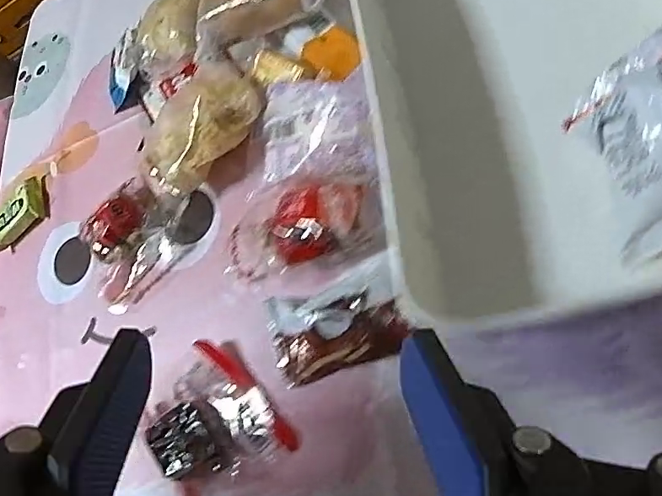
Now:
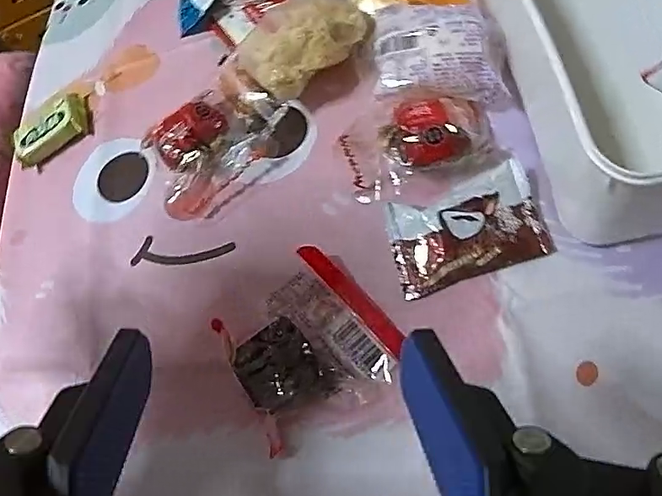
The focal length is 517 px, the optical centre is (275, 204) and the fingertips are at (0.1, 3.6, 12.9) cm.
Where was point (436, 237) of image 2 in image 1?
[307, 336]
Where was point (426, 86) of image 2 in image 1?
[307, 175]
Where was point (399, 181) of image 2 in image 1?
[285, 272]
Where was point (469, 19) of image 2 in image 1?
[345, 100]
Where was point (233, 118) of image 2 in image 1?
[148, 209]
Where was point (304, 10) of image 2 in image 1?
[195, 99]
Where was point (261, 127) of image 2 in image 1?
[169, 219]
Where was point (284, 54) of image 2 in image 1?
[179, 149]
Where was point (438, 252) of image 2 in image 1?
[308, 350]
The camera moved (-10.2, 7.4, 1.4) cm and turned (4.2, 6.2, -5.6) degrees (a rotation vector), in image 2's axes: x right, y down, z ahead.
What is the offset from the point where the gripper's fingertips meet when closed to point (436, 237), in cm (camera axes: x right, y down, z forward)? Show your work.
Match in image 1: (307, 336)
Lens distortion: small
With the camera's turn undone = (307, 336) rotated by (-4.2, -6.2, 5.6) degrees = (236, 377)
Disparity in x = 236 - 436 = -200 px
Pixels from centre = 236 - 275 = -39 px
Depth = (focal length * move right - pixels from centre * move ahead) / disparity = (517 * (-10.2) - (-39) * 1.4) / (-200) = (-5273.4 - (-54.6)) / (-200) = -5218.8 / (-200) = 26.1 cm
Right of the camera ≈ 8.4 cm
Down from the camera ≈ 1.7 cm
Offset = (right, down, depth) - fingertips = (8.4, 1.7, 26.1) - (0.1, 3.6, 12.9) = (8.3, -1.9, 13.2) cm
Between the fingers? no
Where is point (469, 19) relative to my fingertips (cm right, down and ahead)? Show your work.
Match in image 1: (345, 100)
Lens distortion: too large to triangulate
Depth ≈ 27.4 cm
Right of the camera ≈ 11.4 cm
Down from the camera ≈ -10.8 cm
Offset = (right, down, depth) - fingertips = (11.4, -10.8, 27.4) - (0.1, 3.6, 12.9) = (11.3, -14.4, 14.5) cm
Between the fingers? no
